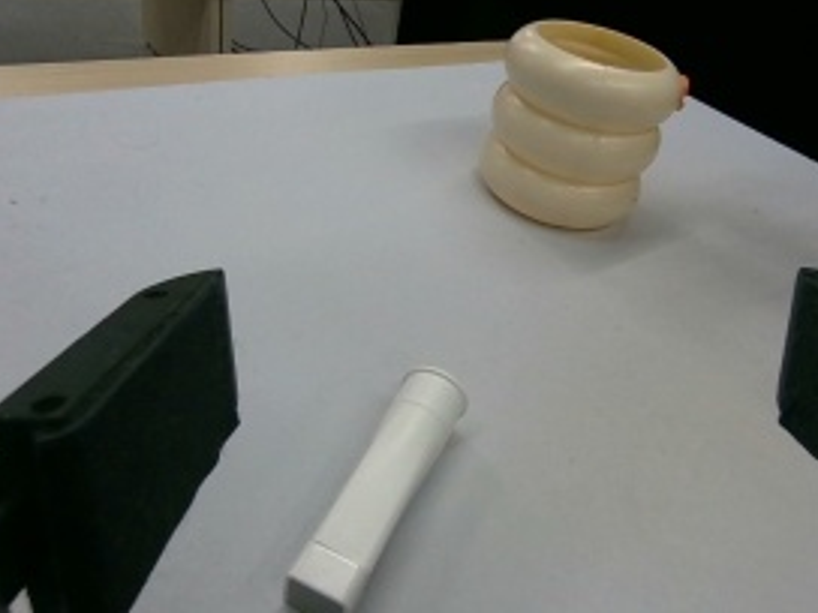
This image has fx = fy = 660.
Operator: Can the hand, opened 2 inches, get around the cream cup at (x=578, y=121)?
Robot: Nope.
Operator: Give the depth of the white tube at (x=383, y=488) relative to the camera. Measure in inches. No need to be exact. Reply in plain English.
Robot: The z-distance from the camera to the white tube at (x=383, y=488) is 8 inches.
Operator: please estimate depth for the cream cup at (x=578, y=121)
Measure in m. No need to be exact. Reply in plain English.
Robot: The cream cup at (x=578, y=121) sits 0.36 metres from the camera.
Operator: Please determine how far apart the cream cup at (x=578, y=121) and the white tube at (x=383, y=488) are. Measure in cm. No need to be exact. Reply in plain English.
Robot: distance from the cream cup at (x=578, y=121) to the white tube at (x=383, y=488) is roughly 23 centimetres
